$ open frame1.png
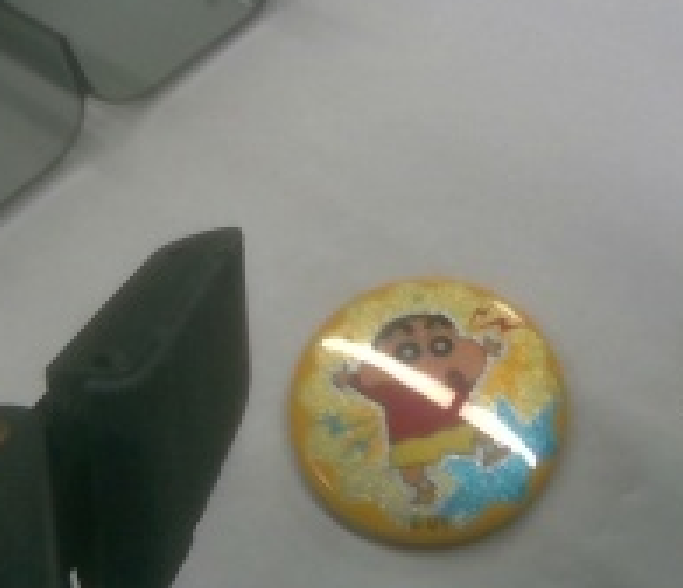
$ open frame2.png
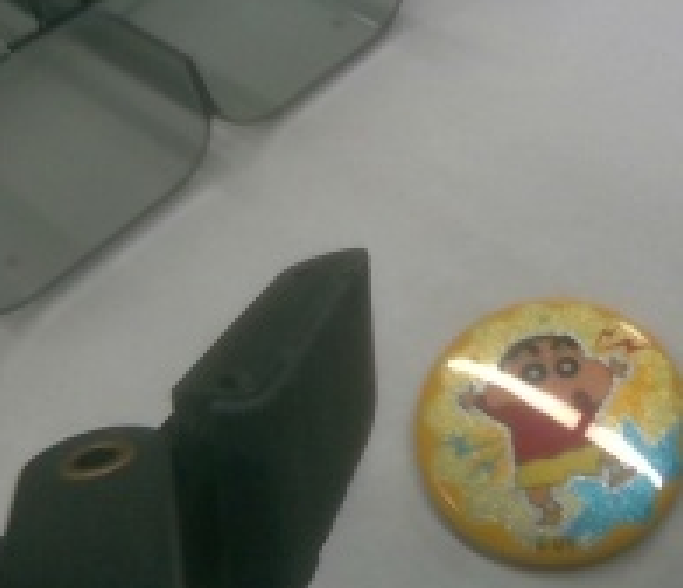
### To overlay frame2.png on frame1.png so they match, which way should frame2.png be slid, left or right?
left

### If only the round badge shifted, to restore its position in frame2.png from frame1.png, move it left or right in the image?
right

